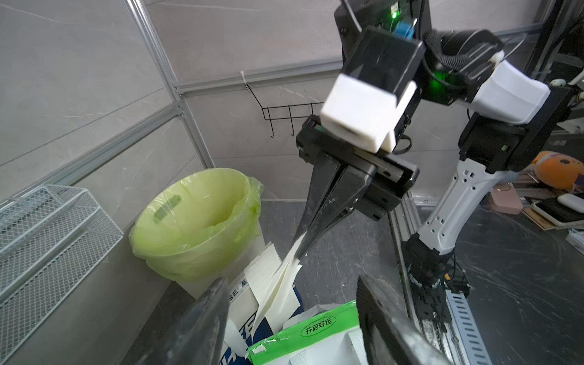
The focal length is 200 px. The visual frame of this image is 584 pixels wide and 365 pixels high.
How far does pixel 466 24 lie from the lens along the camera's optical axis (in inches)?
19.25

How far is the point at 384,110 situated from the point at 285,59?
24.09 inches

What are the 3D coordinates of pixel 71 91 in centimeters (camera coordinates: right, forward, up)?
(-49.9, 46.3, 17.7)

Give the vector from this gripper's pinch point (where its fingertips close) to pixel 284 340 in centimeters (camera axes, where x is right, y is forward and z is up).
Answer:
(-0.9, 17.3, -15.4)

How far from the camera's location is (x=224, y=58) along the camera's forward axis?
64.6 centimetres

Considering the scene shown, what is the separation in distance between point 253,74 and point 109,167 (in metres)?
0.460

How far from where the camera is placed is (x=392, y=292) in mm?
532

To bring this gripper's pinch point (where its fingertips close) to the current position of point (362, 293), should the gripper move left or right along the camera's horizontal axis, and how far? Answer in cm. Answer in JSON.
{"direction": "right", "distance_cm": 3.0}

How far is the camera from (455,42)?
18.9 centimetres

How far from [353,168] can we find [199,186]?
53.4cm

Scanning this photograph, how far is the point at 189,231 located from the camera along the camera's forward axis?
56.6cm

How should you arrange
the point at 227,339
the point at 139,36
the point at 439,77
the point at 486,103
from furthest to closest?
the point at 139,36 > the point at 227,339 > the point at 486,103 > the point at 439,77

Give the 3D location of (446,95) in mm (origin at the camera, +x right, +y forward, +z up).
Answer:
(152, 200, 73)

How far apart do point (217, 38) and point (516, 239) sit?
1029mm

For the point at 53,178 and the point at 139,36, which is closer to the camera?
the point at 53,178

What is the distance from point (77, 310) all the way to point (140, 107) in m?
0.509

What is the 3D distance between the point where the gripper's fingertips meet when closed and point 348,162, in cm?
9.7

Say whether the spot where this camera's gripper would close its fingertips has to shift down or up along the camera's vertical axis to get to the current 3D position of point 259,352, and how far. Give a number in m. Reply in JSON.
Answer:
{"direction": "down", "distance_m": 0.165}

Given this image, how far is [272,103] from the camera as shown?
697 millimetres

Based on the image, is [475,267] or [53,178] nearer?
[53,178]

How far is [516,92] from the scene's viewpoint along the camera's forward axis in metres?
0.267

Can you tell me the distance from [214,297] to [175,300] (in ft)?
2.299

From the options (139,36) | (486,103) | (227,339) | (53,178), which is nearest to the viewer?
(486,103)

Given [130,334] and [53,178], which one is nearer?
[53,178]

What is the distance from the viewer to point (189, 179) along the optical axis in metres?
0.573

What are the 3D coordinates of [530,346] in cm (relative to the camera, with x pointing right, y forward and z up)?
(48.3, 41.4, -32.7)

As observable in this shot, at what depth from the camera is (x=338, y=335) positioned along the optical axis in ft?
0.935
